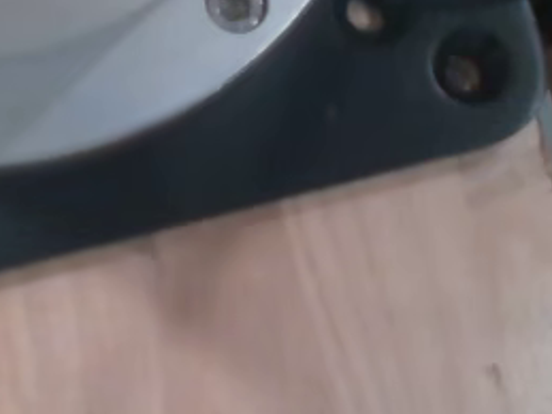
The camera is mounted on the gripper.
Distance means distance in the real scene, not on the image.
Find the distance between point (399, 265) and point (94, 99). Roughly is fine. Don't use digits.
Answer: Two inches.
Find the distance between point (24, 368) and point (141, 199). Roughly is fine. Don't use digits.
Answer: One inch.
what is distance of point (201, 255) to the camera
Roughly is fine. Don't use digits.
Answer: Eight inches.
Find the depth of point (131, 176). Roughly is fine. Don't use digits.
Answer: Eight inches.
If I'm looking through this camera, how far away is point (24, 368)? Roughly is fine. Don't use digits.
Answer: Eight inches.
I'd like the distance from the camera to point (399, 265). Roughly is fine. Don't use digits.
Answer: Eight inches.
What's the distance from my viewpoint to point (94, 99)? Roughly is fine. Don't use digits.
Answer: Seven inches.
